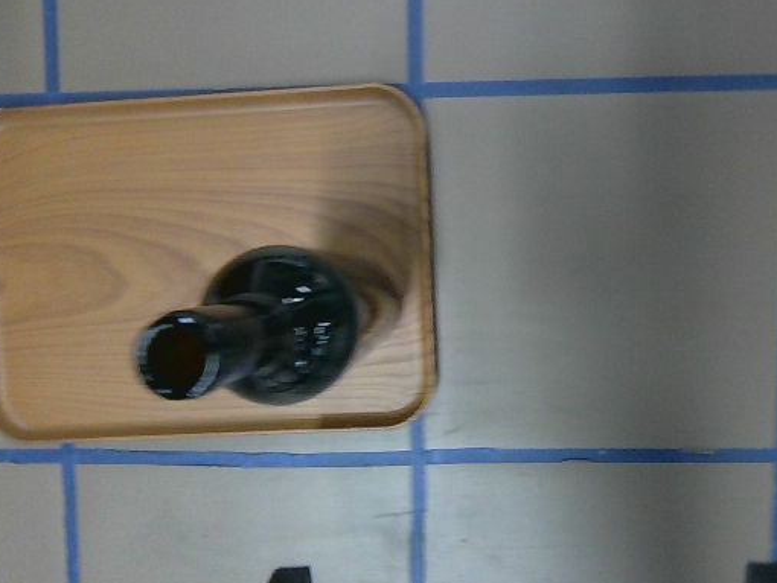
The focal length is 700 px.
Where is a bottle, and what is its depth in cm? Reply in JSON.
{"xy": [273, 334], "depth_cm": 27.6}
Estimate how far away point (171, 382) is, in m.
0.230
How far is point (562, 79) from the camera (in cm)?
45.3
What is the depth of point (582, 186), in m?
0.458
